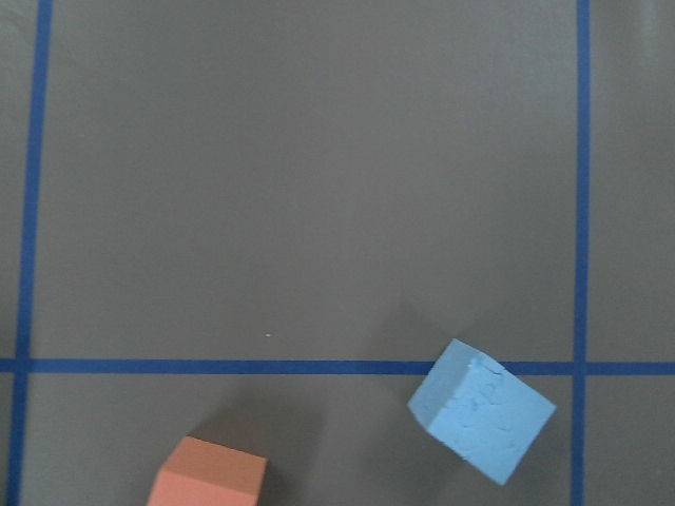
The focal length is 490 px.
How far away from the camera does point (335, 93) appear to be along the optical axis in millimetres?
365

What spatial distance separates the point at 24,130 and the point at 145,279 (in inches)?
5.45

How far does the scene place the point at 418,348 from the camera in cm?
36.1

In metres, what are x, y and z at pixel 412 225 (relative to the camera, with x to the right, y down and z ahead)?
(0.056, -0.022, 0.365)

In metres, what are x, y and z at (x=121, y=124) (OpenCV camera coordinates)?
(-0.156, -0.095, 0.355)

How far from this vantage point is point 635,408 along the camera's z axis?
369 millimetres

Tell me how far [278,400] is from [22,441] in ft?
0.60

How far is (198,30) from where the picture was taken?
1.184 ft

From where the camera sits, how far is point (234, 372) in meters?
0.35

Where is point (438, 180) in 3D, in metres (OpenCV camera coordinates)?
(0.075, -0.056, 0.367)

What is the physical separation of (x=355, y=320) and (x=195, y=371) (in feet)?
0.40

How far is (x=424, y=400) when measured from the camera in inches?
13.28

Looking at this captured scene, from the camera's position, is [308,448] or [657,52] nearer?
[308,448]

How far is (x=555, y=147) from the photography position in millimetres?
373

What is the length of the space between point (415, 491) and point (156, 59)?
0.37m

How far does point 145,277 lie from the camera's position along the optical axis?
35.2 centimetres

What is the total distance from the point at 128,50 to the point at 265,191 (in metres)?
0.14

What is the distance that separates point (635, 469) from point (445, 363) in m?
0.17

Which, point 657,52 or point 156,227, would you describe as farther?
point 657,52

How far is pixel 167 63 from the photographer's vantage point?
358mm

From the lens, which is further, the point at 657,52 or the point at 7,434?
the point at 657,52
